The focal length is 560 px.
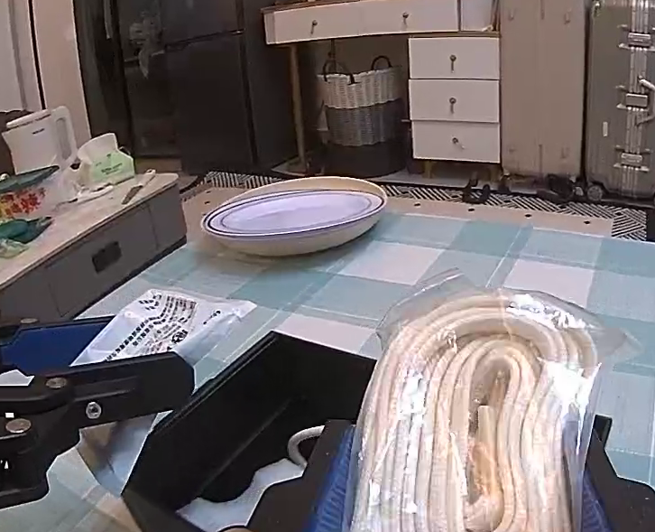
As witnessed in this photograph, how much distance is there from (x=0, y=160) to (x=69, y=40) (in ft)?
6.154

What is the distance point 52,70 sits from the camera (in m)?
3.088

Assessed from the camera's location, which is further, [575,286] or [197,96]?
[197,96]

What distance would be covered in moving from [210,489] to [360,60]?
2384 mm

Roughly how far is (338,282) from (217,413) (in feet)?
0.837

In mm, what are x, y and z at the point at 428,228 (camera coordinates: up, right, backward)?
(41, 107, -587)

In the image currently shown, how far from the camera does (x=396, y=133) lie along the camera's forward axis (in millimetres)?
2226

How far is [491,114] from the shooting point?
6.211 feet

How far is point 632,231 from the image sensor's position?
1536 millimetres

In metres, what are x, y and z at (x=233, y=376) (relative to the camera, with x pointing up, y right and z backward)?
(-0.053, -0.048, -0.267)

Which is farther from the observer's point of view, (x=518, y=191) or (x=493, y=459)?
(x=518, y=191)

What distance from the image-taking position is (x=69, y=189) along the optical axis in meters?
1.256

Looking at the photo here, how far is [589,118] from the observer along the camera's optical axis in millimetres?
1708

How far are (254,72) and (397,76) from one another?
0.626 metres

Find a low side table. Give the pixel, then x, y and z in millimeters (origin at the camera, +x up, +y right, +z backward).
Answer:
[72,237], at (63, -517, -1028)

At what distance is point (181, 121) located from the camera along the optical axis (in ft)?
8.563

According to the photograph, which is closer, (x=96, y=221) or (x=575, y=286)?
(x=575, y=286)

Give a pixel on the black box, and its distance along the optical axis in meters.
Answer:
(253, 417), 0.282 meters

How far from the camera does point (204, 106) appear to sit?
2490 mm
